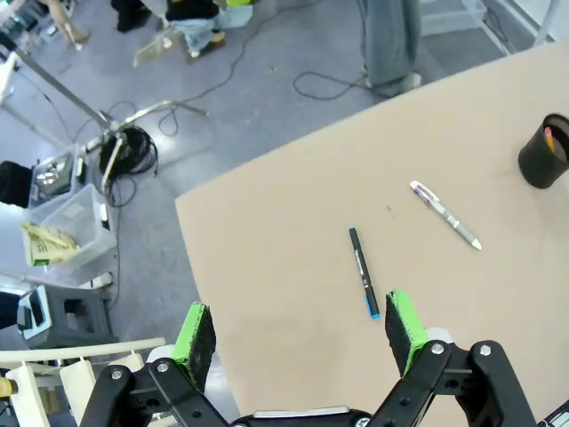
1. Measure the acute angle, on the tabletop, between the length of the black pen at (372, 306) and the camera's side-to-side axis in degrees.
about 78 deg
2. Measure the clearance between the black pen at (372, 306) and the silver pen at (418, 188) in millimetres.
about 105 mm
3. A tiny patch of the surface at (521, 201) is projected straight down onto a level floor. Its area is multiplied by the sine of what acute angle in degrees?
about 90 deg
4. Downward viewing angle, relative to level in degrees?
about 68 deg
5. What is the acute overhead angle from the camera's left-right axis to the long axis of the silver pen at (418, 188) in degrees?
about 48 deg
